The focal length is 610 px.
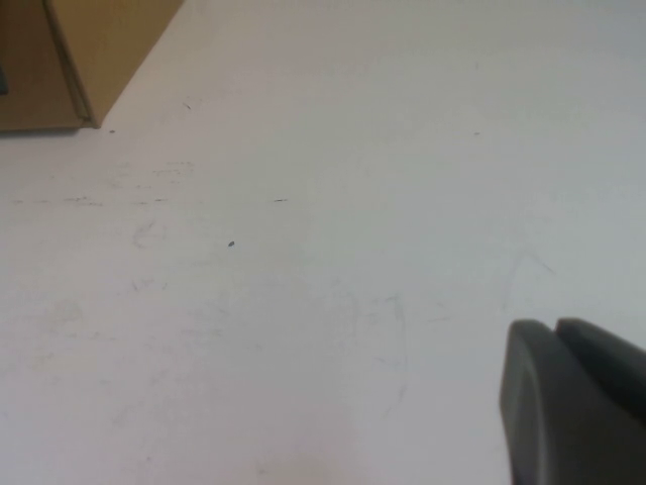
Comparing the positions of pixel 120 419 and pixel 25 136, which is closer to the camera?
pixel 120 419

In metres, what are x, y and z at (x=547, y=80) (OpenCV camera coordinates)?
(0.172, -0.125, 0.455)

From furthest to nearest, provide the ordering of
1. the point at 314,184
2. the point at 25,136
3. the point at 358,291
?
the point at 25,136 > the point at 314,184 > the point at 358,291

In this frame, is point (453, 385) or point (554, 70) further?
point (554, 70)

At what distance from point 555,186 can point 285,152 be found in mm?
172

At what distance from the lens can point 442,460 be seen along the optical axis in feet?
0.769

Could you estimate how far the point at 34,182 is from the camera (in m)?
0.411

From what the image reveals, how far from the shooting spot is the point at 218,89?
0.493 meters

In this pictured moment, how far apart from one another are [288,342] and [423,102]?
0.239 metres

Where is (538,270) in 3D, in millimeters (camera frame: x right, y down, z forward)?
(112, 11, 307)

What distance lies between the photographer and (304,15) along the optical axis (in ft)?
1.960

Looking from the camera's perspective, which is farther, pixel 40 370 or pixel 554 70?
pixel 554 70

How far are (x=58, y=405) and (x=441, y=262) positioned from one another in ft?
0.641

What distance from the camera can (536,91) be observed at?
0.445 m

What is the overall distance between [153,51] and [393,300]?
1.254 ft

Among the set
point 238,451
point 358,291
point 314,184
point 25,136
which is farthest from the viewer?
point 25,136

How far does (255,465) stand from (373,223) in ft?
0.512

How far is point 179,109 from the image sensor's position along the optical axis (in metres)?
0.473

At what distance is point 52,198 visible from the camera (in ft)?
1.298

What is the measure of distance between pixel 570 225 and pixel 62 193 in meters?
0.310

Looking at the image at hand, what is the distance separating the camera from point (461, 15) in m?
0.562

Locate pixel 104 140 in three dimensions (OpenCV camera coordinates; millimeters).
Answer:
(-153, -79, 446)

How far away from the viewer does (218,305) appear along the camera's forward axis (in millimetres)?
308
